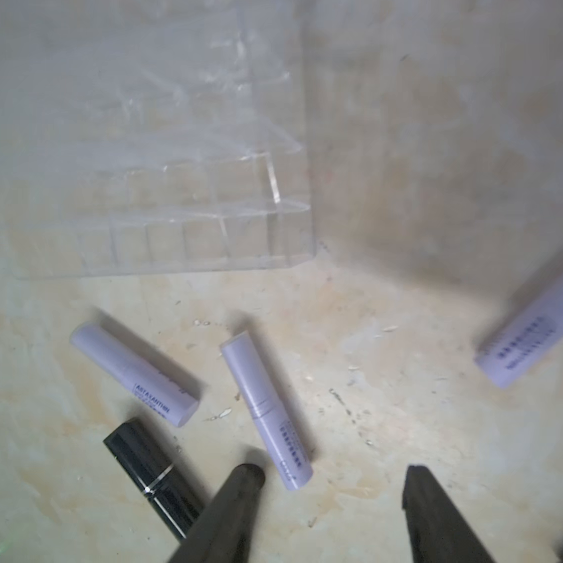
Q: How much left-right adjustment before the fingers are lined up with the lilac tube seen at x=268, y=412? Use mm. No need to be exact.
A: 32 millimetres left
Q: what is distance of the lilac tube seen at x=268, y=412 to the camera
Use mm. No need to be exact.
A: 175 millimetres
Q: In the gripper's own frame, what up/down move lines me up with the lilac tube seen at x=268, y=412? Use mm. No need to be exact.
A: 46 millimetres down
